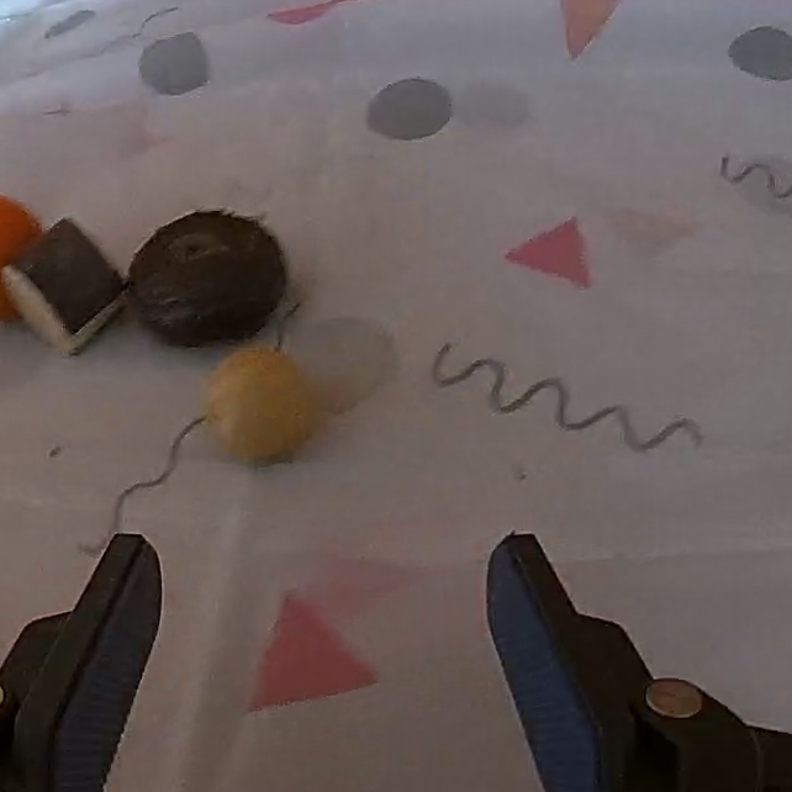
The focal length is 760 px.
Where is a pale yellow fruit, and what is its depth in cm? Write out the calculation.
Position in the image: (258, 406)
Opposite edges: (218, 365), (302, 448)
Span in the image = √((302 − 218)² + (448 − 365)²) = 118 px
True span ≈ 2.7 cm
Distance from the camera = focal length × true span / span in the image = 760 × 2.7 / 118 = 17.4 cm
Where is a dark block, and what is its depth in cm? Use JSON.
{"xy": [74, 281], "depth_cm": 19.3}
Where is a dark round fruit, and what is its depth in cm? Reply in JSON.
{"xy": [207, 262], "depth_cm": 19.4}
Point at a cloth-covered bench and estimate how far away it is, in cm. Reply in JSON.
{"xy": [708, 275], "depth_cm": 18.5}
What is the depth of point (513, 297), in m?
0.194
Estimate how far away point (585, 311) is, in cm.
18.6
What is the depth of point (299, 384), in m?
0.170
